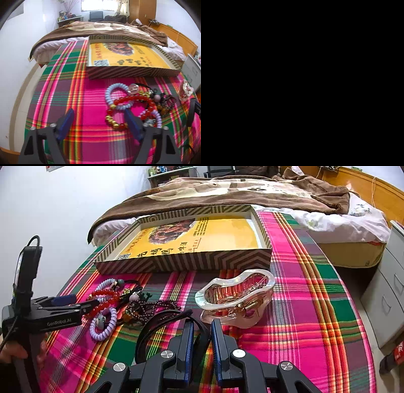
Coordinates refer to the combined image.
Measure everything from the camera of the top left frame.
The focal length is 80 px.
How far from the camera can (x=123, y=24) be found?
4.267 feet

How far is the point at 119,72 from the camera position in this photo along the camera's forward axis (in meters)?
0.152

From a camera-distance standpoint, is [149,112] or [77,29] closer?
[149,112]

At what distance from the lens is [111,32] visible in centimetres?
58.9

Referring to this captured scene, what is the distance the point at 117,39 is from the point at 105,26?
0.811m

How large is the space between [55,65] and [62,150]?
223mm

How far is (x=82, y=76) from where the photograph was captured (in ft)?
0.558

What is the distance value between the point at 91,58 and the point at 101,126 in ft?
0.584

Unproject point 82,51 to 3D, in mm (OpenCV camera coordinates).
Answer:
(-62, -129, 247)

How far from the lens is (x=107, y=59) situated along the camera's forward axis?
0.680ft

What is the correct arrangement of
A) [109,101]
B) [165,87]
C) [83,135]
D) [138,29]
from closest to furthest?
[83,135], [109,101], [165,87], [138,29]

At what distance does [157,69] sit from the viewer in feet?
0.478

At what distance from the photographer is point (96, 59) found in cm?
20.9

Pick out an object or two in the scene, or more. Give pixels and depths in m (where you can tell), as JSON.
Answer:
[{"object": "plaid cloth", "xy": [88, 100], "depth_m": 0.134}, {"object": "pale blue spiral tie", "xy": [109, 93]}]

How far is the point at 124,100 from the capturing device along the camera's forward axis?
126mm

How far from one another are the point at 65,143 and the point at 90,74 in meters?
0.132

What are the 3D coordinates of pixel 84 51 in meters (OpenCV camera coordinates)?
(-0.054, -0.130, 0.248)

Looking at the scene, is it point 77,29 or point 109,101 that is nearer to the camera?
point 109,101
